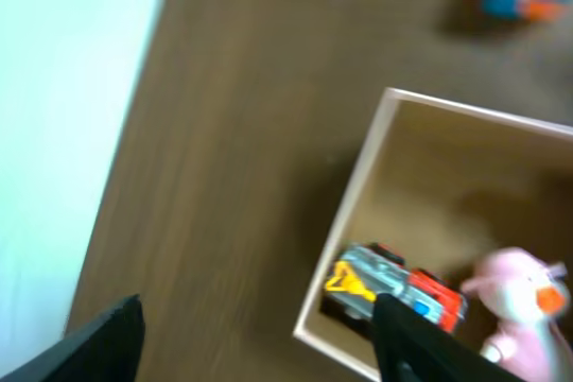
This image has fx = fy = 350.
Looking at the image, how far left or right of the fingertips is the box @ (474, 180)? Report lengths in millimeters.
right: 188 mm
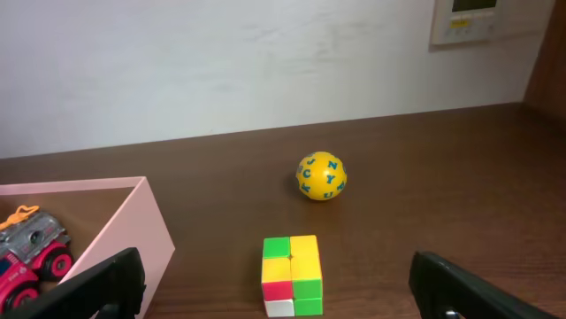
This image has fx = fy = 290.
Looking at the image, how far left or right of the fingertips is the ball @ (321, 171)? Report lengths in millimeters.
right: 49 mm
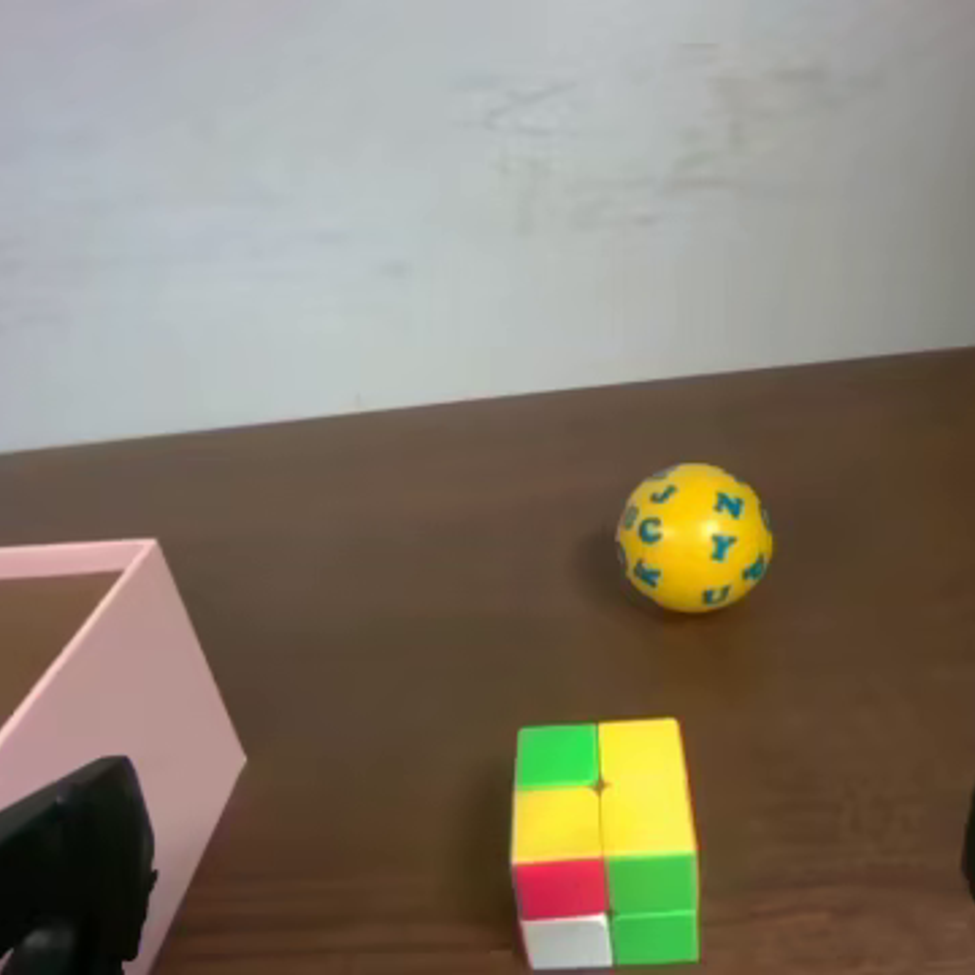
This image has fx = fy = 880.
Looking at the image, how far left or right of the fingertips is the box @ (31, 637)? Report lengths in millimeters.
left: 184 mm
